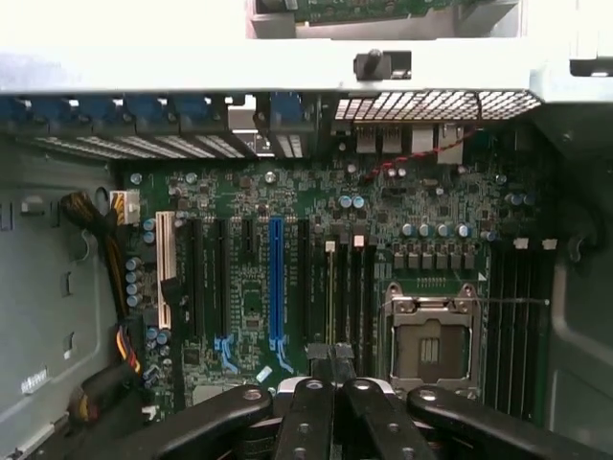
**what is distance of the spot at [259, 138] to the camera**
19.6 cm.

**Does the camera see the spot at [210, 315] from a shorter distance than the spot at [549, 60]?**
No.

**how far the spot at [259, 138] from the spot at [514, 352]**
24.7 cm.

